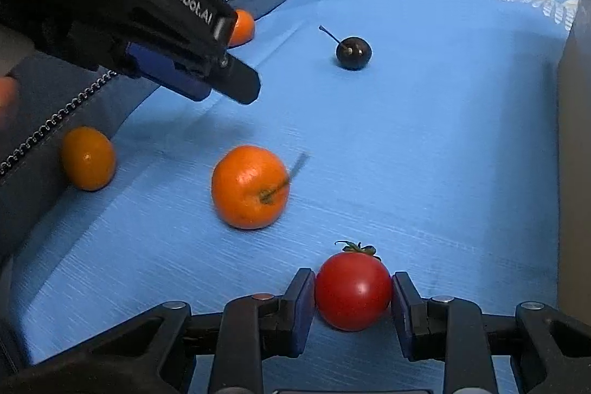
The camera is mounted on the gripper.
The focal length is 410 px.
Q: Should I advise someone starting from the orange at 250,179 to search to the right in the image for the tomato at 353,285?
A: yes
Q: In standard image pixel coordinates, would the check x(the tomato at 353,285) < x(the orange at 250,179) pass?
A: no
